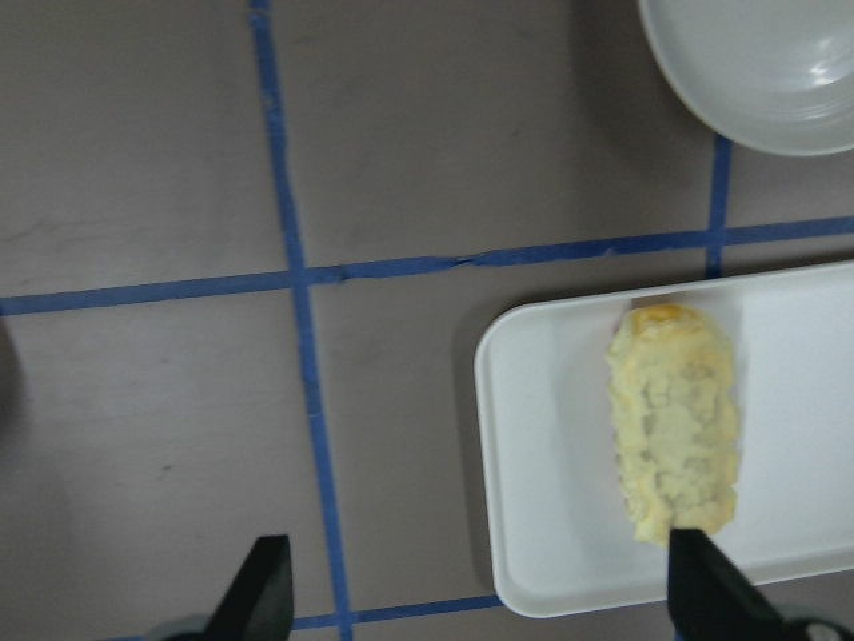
What horizontal-and-vertical displacement aligns the gripper with the bread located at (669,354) (cm)? right by 11.5 / up by 2.4
The plate located at (567,554): nearer than 10 centimetres to the end effector's fingertips? Yes or no? no
How far forward, along the gripper's axis, is the bread from the tips of the jaws (cm)? Number only. 17.3
